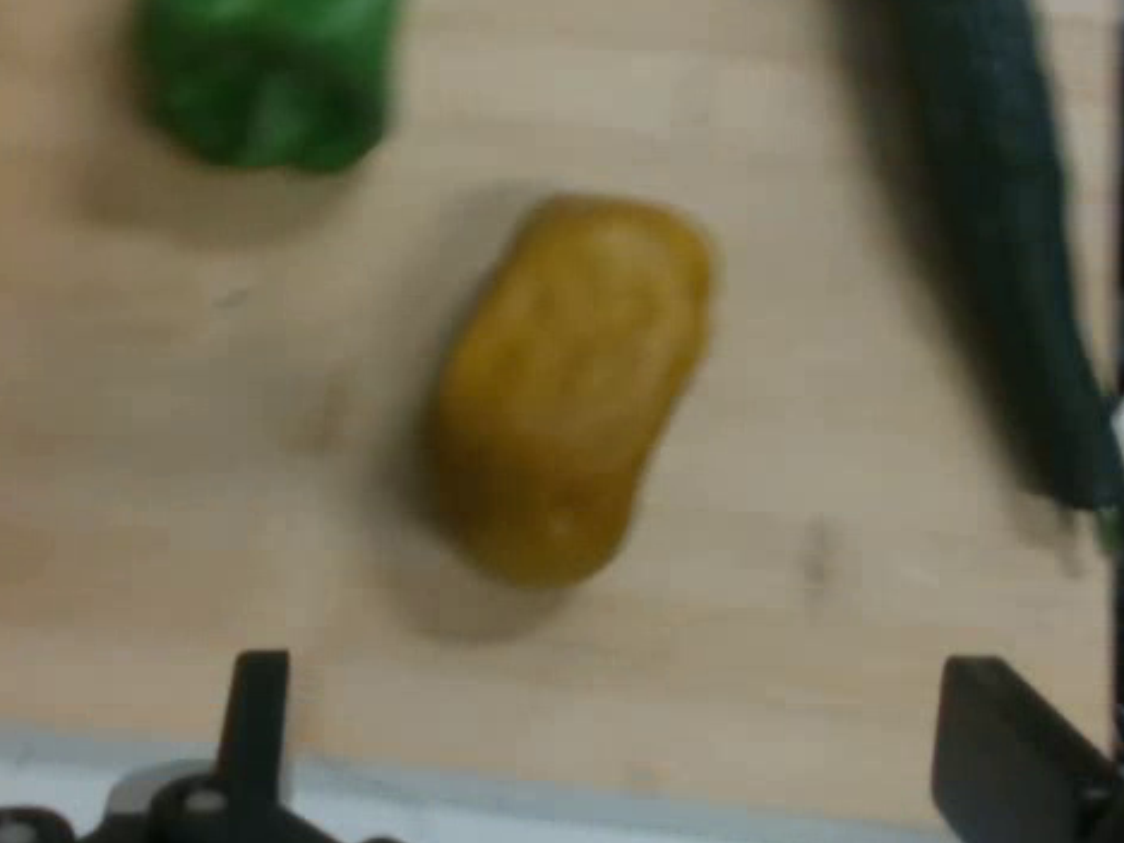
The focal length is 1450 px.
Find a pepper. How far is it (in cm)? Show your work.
Pixel: (270, 8)
Opposite edges: (135, 0), (399, 19)
Span in pixels = √((399 − 135)² + (19 − 0)²) = 265 px
True span ≈ 5.8 cm
Depth = focal length × true span ÷ span in pixels = 1450 × 5.8 ÷ 265 = 31.7 cm
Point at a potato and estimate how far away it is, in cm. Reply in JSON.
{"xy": [572, 390], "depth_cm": 32.0}
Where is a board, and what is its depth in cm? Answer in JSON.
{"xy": [193, 462], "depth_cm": 35.5}
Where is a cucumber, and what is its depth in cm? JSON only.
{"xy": [990, 126], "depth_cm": 36.1}
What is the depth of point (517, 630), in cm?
35.0
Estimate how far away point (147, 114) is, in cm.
37.3
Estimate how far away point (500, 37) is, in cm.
38.4
